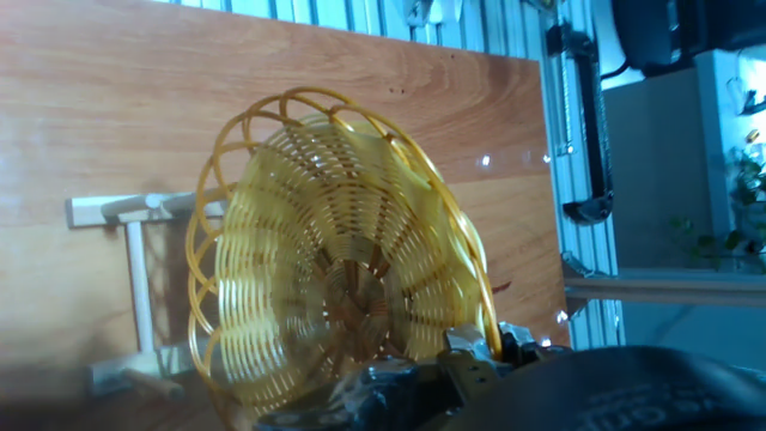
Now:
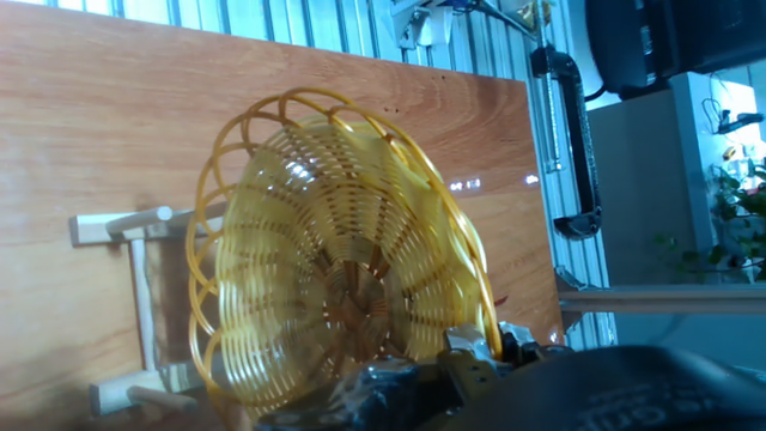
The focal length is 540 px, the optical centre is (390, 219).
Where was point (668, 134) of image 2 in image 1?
[690, 115]
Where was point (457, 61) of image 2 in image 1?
[468, 38]
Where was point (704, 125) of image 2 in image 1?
[728, 106]
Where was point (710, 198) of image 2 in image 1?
[730, 181]
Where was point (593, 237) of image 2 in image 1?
[603, 222]
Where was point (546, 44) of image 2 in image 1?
[562, 22]
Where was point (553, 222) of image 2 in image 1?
[562, 206]
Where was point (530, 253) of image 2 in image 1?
[537, 238]
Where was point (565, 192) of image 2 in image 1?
[576, 176]
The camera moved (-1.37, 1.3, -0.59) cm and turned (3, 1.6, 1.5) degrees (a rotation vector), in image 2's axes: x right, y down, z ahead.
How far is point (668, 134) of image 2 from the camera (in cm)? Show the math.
Same point in image 1: (690, 115)
Lens distortion: small
Corrected for the turn = (690, 115) rotated by (-3, -1.6, -1.5) degrees = (666, 138)
Disparity in y = 138 − 134 = 4 px, too small to triangulate
Estimated depth ≈ 186.4 cm
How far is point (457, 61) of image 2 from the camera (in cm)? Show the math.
Same point in image 1: (468, 38)
Lens distortion: small
Corrected for the turn = (468, 38) rotated by (-3, -1.6, -1.5) degrees = (447, 68)
Disparity in x = 447 − 457 = -10 px
Pixels from centre = 447 − 390 = 57 px
Depth = (focal length × move right − pixels from centre × move ahead) / disparity = (540 × (-1.37) − 57 × (-0.59)) / (-10) = (-739.8 − (-33.63)) / (-10) = -706.17 / (-10) = 70.6 cm
